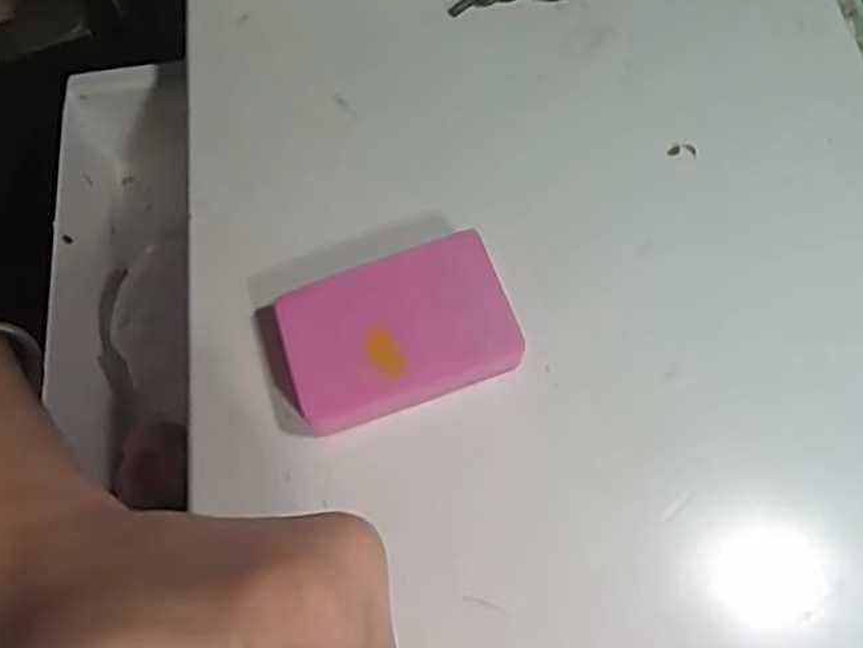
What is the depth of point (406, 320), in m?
0.222
